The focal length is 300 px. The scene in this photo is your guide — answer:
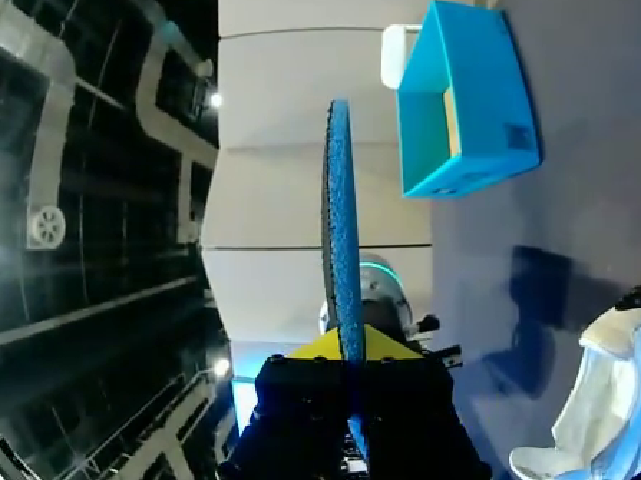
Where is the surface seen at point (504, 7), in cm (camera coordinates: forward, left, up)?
(34.4, -31.8, 41.5)

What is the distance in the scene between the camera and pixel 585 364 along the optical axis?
7.06 inches

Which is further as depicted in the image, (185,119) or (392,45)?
(185,119)

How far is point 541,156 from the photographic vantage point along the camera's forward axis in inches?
13.65

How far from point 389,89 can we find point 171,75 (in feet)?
14.505

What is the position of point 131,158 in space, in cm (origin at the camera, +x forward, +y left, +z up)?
(381.9, 291.5, 115.3)

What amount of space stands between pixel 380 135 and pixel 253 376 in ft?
6.320

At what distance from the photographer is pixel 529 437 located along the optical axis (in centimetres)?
33.4

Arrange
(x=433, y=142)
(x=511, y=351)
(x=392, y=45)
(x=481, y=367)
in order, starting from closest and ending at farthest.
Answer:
1. (x=511, y=351)
2. (x=481, y=367)
3. (x=433, y=142)
4. (x=392, y=45)

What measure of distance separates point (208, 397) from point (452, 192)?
21.378 ft

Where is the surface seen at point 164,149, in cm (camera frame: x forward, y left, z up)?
(457.3, 275.0, 148.6)

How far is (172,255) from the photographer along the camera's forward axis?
16.191 feet

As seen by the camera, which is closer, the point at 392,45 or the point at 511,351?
the point at 511,351

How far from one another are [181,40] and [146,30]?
2.870 feet

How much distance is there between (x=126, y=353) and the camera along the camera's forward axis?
3679mm

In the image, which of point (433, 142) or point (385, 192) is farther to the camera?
point (385, 192)

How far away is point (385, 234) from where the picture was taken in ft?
5.559

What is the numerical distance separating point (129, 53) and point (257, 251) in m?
4.033

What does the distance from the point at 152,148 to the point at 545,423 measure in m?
5.360

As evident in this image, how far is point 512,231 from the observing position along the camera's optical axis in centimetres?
45.1

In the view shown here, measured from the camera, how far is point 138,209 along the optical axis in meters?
4.117

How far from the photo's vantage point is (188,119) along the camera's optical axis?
4.928 metres

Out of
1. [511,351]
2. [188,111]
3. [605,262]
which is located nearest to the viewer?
[605,262]
